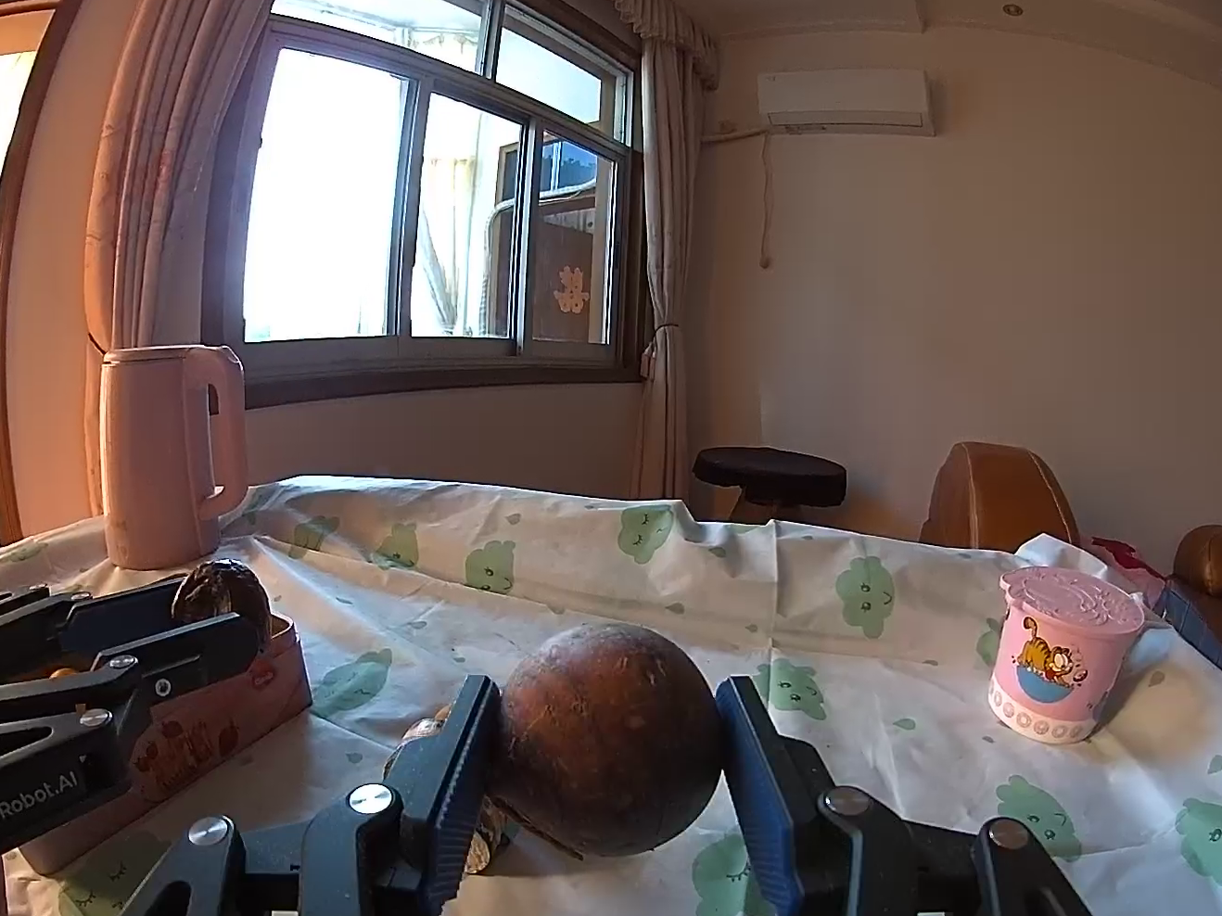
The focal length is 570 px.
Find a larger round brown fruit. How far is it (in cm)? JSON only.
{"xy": [609, 724], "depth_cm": 9.4}
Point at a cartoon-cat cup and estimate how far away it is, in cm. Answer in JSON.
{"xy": [1068, 632], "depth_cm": 22.9}
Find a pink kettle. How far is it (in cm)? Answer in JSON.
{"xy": [171, 482], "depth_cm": 42.8}
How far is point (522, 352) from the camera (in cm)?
190.5
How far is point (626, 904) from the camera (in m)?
0.17
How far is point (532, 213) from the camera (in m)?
1.75
